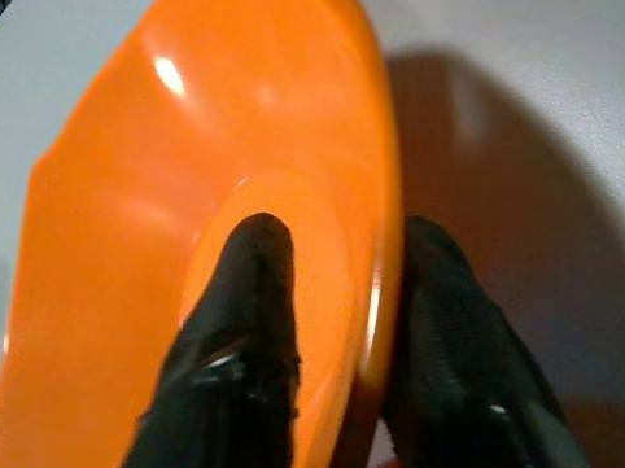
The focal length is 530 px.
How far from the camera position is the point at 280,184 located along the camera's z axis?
0.168 m

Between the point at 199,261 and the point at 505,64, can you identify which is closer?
the point at 505,64

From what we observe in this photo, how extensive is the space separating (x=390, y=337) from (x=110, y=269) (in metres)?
0.165

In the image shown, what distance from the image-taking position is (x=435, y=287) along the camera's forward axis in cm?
7.2

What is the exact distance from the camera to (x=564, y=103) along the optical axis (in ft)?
0.387

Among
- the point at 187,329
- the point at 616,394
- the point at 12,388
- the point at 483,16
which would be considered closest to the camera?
the point at 187,329

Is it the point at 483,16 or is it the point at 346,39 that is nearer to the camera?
the point at 346,39

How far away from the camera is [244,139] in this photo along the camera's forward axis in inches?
6.97

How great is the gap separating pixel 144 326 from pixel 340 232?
0.104 m

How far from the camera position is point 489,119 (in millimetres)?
132

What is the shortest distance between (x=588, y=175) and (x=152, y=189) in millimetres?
151

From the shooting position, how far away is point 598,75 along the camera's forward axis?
114mm

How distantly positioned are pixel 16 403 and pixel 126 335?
4.5 cm

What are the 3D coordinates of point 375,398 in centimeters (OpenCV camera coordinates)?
(0.8, 2.1, 6.9)

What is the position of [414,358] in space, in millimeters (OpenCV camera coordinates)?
(13, 16, 68)

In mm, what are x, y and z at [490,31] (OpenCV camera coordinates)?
(47, -53, 135)

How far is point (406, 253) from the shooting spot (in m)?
0.079

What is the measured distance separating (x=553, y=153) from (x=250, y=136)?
0.094 m

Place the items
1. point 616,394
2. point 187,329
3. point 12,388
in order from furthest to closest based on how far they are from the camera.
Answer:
1. point 12,388
2. point 616,394
3. point 187,329

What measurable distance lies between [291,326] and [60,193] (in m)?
0.168

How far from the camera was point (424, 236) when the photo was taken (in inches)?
3.26

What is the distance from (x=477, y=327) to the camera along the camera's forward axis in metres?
0.066

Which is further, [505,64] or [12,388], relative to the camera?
[12,388]
